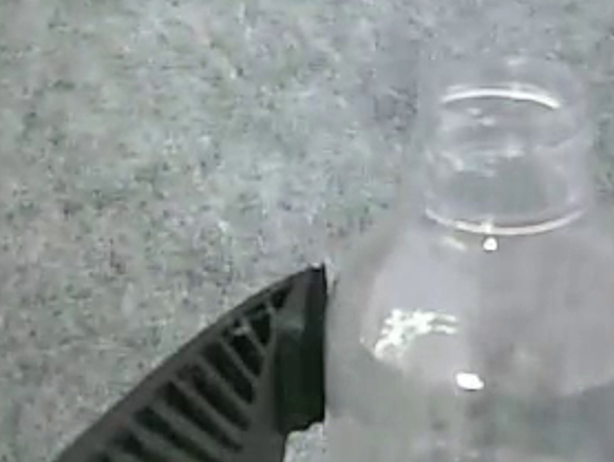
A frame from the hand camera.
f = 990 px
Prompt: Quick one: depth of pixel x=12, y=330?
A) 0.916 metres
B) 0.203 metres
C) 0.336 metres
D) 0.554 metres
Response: B

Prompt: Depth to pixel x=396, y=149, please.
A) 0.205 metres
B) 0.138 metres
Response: A

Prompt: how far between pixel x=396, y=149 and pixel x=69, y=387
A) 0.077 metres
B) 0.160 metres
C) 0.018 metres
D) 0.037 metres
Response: A

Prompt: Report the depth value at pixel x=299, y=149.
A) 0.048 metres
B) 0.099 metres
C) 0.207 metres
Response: C

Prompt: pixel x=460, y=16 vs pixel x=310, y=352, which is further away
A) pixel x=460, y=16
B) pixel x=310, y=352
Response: A

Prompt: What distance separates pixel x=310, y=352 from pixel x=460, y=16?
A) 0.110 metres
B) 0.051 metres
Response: A

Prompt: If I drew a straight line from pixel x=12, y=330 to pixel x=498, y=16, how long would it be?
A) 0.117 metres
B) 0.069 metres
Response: A

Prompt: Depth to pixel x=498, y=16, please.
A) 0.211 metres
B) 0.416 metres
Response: A

